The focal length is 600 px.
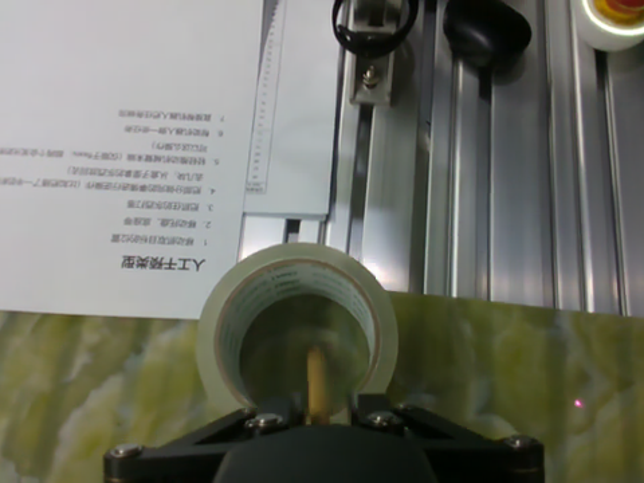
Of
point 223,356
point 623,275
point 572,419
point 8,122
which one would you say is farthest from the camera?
point 8,122

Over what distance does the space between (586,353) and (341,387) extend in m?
0.142

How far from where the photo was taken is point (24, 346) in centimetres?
35.8

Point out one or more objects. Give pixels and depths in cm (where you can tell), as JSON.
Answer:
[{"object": "printed sheet", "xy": [91, 148], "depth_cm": 40.2}, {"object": "thin wooden stick", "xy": [318, 383]}]

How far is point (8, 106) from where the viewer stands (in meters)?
0.415

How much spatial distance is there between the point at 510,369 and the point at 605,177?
0.465ft

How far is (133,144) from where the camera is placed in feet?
1.319

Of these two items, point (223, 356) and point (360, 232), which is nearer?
point (223, 356)

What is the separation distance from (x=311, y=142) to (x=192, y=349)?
15.2 cm

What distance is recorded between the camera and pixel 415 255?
1.215 ft

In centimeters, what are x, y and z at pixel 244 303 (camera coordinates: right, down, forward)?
(-4.1, 3.3, 32.6)

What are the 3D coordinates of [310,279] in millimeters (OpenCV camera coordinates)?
(-6, 21, 334)

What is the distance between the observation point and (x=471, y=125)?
15.79 inches

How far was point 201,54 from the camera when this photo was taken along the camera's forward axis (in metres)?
0.425

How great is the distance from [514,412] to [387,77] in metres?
0.226

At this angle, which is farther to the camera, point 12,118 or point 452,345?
point 12,118

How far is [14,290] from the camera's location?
369mm

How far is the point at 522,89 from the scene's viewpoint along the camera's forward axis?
16.12 inches
